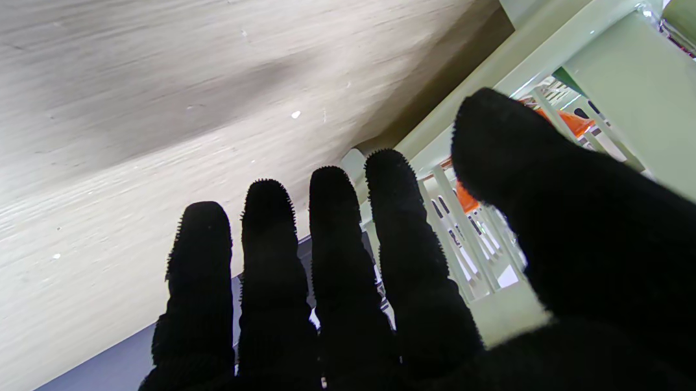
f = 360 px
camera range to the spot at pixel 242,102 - 17.1 cm
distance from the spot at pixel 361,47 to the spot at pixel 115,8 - 12.1 cm
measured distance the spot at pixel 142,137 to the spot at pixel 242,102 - 4.7 cm
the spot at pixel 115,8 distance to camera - 9.8 cm
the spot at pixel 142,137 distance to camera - 15.1 cm
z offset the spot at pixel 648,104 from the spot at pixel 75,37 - 7.0 cm
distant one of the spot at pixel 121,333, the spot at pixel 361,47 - the spot at pixel 121,333
